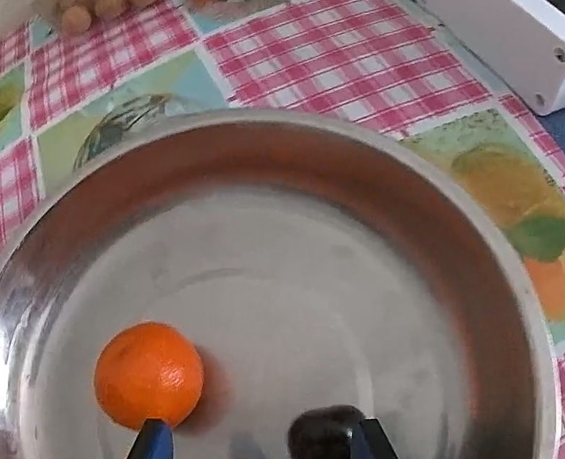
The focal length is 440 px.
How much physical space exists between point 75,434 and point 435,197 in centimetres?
17.8

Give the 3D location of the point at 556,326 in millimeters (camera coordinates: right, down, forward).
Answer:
(114, 34, 153)

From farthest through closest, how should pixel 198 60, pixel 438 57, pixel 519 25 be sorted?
pixel 198 60 > pixel 438 57 > pixel 519 25

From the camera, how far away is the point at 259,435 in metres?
0.153

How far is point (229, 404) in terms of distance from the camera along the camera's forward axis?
0.160 meters

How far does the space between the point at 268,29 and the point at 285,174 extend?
0.408 feet

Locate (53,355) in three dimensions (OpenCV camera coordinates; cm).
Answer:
(-10.7, 5.5, 17.7)

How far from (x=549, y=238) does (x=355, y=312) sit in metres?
0.097

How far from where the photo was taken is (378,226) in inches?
6.90

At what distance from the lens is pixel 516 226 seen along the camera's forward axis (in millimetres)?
177

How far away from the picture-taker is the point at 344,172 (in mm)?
177

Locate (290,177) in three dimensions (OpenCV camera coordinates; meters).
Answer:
(0.004, -0.023, 0.189)

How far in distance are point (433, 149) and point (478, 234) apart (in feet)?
0.232

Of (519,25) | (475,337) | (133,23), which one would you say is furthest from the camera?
(133,23)

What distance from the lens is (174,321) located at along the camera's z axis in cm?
17.9

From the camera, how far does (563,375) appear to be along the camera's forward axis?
0.143 metres

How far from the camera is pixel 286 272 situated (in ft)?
0.595

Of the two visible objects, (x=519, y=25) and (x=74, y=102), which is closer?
(x=519, y=25)

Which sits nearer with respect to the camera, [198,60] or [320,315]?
[320,315]

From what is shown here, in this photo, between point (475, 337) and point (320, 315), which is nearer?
point (475, 337)

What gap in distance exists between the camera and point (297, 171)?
18.7cm

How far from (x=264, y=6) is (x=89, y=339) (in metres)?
0.232
